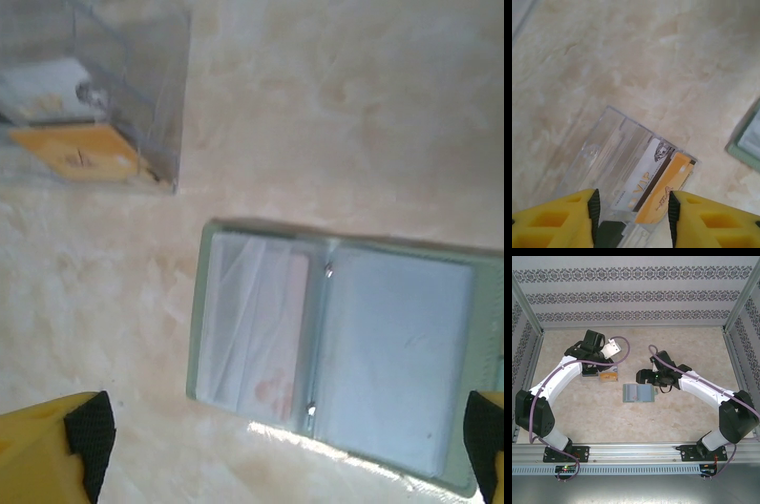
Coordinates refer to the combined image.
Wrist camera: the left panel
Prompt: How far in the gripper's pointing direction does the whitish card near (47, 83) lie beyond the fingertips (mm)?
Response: It's 164mm.

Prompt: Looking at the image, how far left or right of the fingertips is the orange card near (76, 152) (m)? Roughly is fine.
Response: For the orange card near (76, 152): 0.12m to the left.

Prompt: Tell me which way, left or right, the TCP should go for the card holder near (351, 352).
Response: Right, as far as I can tell.

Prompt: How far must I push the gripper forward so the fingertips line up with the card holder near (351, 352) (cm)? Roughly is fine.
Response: 9cm forward.

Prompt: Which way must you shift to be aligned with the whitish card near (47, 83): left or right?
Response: Pretty sure it's left.

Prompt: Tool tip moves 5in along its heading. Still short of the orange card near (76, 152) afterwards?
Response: yep

